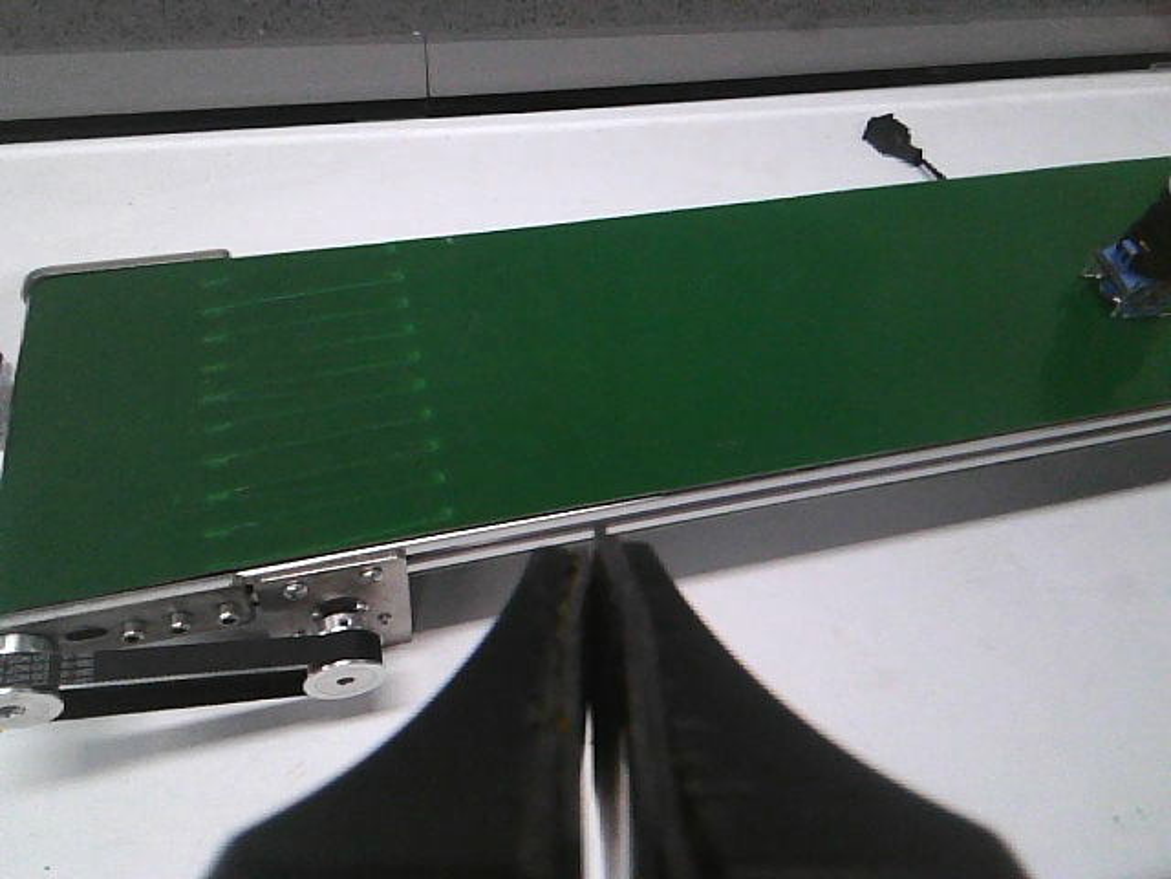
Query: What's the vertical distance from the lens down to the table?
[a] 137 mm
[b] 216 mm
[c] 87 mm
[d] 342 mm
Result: [d] 342 mm
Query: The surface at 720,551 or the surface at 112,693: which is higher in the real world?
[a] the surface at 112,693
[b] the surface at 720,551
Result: [a] the surface at 112,693
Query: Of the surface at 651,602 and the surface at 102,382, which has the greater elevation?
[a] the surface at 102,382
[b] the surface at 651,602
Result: [b] the surface at 651,602
